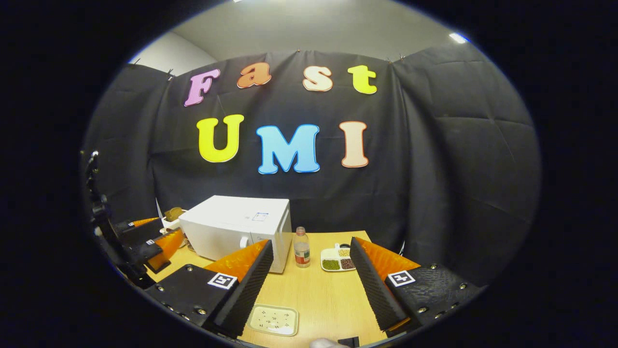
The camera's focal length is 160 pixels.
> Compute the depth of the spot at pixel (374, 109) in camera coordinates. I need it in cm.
80.8 centimetres
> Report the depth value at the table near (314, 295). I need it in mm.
374 millimetres
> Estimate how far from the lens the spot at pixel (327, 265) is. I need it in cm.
51.6 centimetres
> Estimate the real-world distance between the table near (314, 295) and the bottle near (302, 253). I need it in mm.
184 millimetres
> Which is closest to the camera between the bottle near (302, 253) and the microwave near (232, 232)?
The microwave
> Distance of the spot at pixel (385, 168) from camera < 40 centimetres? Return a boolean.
False
